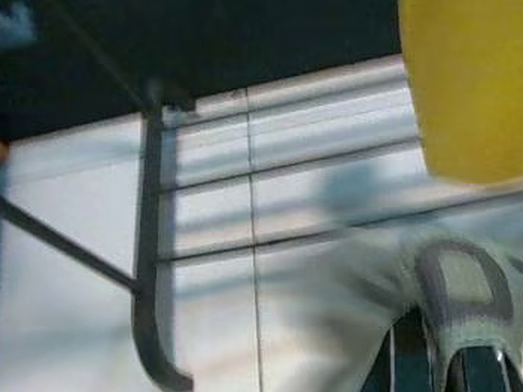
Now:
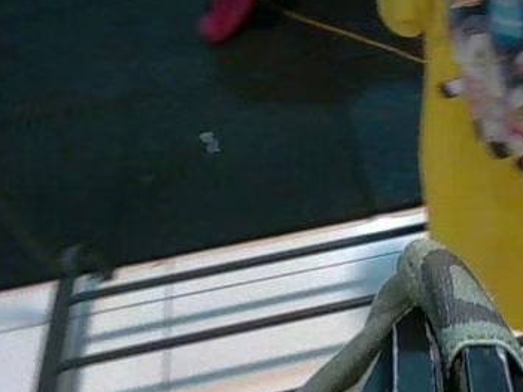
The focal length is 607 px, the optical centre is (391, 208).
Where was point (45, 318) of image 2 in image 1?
[140, 151]
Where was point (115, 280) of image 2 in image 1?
[198, 112]
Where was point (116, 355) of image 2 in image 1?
[208, 182]
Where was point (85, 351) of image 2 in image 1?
[179, 177]
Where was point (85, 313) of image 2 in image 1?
[174, 143]
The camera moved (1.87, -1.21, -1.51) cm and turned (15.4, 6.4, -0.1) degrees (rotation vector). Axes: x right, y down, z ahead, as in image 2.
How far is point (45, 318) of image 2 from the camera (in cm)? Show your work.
Match in image 1: (140, 151)
Lens distortion: small
With the camera's turn undone = (140, 151) rotated by (-15.4, -6.4, 0.1) degrees = (53, 316)
Disparity in x = 53 - 45 = 8 px, too small to triangulate
Depth by eye ≈ 101.5 cm
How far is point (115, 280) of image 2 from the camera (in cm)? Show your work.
Match in image 1: (198, 112)
Lens distortion: small
With the camera's turn undone = (198, 112) rotated by (-15.4, -6.4, 0.1) degrees = (121, 275)
Disparity in x = 121 - 115 = 6 px, too small to triangulate
Depth by eye ≈ 104.7 cm
